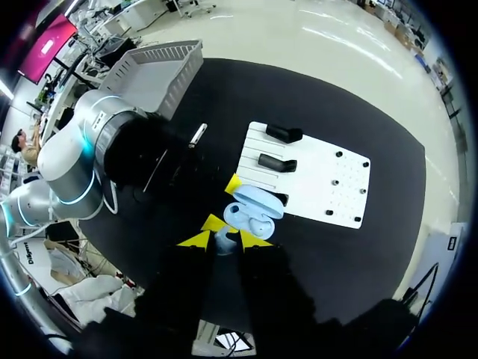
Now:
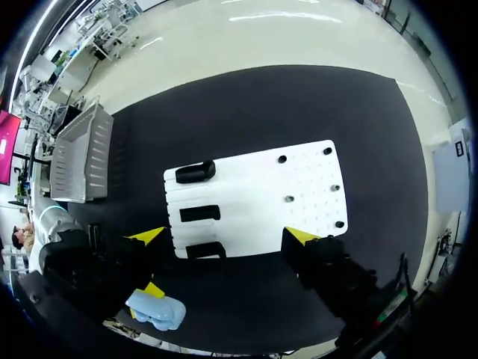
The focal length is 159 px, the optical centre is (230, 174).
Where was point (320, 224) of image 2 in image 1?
[346, 211]
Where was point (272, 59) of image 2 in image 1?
[348, 86]
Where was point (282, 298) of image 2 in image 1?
[297, 267]
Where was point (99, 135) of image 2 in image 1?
[190, 67]
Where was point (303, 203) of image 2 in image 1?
[341, 190]
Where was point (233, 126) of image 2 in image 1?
[313, 116]
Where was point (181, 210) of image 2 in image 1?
[261, 154]
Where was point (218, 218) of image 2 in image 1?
[293, 170]
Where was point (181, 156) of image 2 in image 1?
[268, 118]
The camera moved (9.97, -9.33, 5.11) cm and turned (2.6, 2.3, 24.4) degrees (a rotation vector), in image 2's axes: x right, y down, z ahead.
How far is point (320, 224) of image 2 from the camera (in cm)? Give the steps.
Same point in image 1: (346, 211)
Lens distortion: too large to triangulate
Depth by eye ≈ 21.1 cm
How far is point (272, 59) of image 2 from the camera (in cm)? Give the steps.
Same point in image 1: (348, 86)
Lens distortion: too large to triangulate
Depth by eye ≈ 27.3 cm
